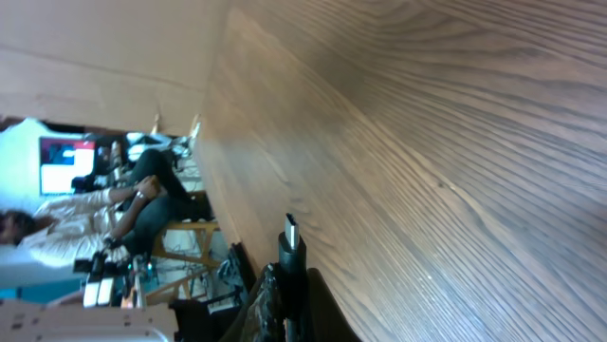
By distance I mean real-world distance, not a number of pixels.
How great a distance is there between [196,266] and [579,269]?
7.207 ft

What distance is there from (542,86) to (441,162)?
9.4cm

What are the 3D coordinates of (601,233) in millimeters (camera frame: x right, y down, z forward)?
(192, 41, 195)

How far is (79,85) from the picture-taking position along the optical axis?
67.3 centimetres

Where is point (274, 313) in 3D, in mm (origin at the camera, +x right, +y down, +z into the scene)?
(-5, 30, 64)

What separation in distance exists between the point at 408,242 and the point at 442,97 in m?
0.144

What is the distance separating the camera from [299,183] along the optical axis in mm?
464

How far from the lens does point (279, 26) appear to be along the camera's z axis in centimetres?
53.4

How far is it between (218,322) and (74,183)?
89.24 inches

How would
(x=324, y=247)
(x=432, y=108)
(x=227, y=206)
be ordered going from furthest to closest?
(x=227, y=206) → (x=324, y=247) → (x=432, y=108)

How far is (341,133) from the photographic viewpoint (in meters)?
0.393

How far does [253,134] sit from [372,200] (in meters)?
0.315

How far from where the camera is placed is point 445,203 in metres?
0.279

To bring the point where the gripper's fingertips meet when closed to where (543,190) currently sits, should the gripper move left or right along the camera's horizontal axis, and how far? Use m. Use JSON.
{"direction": "right", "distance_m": 0.176}

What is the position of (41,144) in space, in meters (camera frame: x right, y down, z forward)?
(-1.883, -0.179, 2.210)

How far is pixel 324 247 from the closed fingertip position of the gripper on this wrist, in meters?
0.325

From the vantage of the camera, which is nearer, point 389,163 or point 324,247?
point 389,163

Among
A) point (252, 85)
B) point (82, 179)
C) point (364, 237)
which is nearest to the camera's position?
point (364, 237)

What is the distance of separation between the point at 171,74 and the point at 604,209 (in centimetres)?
79.9

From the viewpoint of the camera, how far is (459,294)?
26.4 centimetres

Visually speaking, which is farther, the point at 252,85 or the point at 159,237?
the point at 159,237

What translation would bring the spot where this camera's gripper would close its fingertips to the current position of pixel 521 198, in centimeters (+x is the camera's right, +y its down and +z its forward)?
(16.7, -1.3, 13.6)

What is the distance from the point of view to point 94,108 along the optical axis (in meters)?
0.712

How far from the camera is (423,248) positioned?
0.294 metres

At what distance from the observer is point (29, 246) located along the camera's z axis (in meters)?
1.526

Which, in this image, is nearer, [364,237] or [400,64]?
[400,64]

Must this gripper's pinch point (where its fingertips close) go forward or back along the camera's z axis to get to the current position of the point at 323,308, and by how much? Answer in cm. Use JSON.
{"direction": "back", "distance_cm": 2.8}
